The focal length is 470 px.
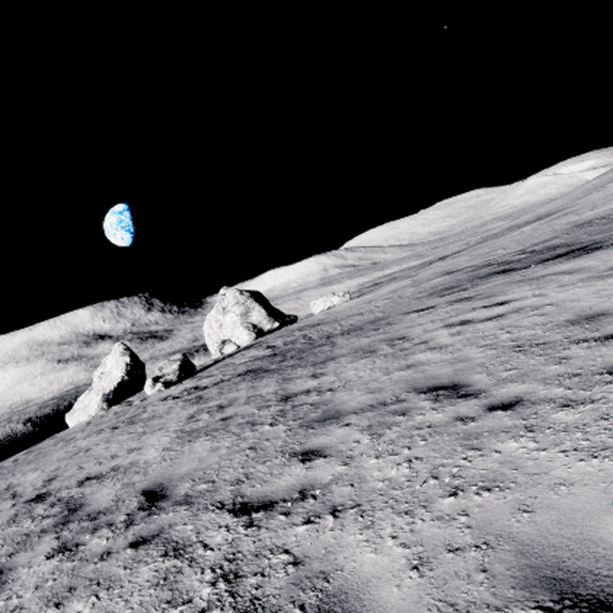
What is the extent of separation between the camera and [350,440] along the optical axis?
5.59 meters

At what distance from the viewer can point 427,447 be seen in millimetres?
4594

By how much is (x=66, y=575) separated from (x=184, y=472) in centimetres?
202

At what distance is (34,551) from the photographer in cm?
631

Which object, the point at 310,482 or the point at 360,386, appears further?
the point at 360,386

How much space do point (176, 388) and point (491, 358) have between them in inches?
666

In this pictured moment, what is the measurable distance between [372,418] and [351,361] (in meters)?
3.73

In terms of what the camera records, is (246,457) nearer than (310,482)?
No

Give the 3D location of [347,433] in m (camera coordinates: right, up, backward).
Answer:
(0.53, -1.61, -5.86)

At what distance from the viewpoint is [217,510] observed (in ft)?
16.8

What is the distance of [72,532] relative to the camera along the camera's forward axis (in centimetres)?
643

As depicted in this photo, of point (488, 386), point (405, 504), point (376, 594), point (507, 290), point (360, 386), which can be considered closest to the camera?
point (376, 594)

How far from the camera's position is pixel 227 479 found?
591 centimetres

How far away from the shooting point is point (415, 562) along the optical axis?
3120 mm

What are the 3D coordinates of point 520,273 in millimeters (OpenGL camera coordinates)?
(5841, 893, -12254)

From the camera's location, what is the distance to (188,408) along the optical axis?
1250 centimetres

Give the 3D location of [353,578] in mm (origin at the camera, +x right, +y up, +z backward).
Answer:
(331, -1893, -3223)

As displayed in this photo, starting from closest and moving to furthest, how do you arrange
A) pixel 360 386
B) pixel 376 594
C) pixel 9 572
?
pixel 376 594 < pixel 9 572 < pixel 360 386

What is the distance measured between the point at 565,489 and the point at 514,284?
8463 millimetres

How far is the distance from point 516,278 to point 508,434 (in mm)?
8379

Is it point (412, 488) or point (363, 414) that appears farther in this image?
point (363, 414)

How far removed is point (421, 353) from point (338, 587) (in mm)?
5471

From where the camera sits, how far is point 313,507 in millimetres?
4361
